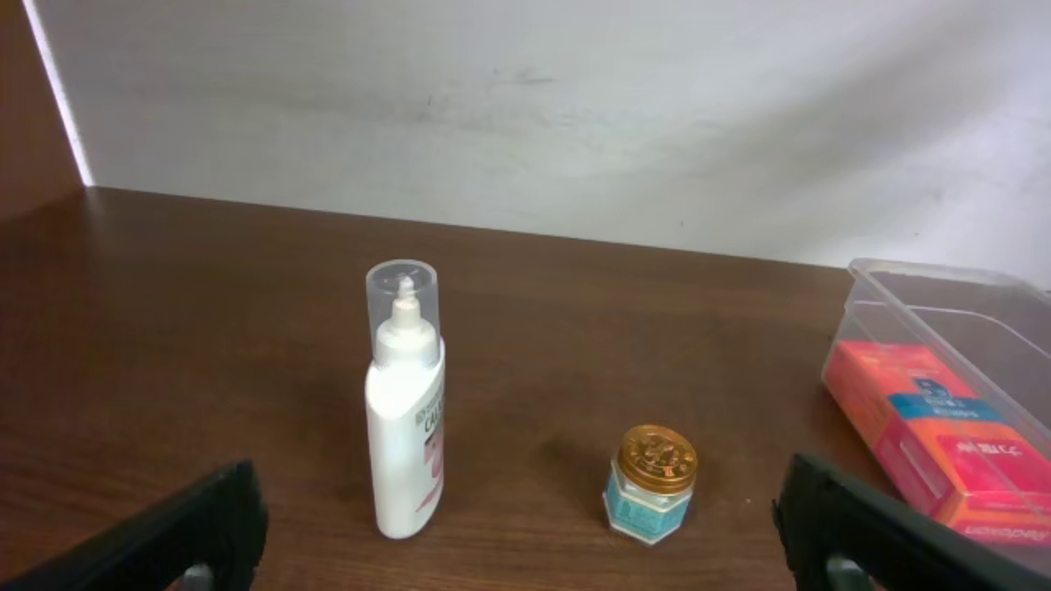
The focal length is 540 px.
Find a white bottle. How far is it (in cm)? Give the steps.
Pixel: (406, 370)
Edges: (367, 399), (442, 399)
Apparent size = 442 - 367 = 75 px
True size ≈ 3.4 cm
Depth = focal length · true size / apparent size = 540 · 3.4 / 75 = 24.5 cm
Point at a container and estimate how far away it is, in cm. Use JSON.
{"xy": [946, 320], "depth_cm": 40.0}
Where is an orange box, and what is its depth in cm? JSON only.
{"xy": [964, 467], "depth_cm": 28.9}
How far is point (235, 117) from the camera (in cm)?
59.6
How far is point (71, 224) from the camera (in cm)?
54.9
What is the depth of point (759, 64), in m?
0.531
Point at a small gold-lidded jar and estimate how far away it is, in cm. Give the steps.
Pixel: (647, 493)
Edges: (630, 536), (669, 431)
Apparent size = √((669 - 630)² + (536 - 431)²) = 112 px
True size ≈ 5.9 cm
Depth = focal length · true size / apparent size = 540 · 5.9 / 112 = 28.4 cm
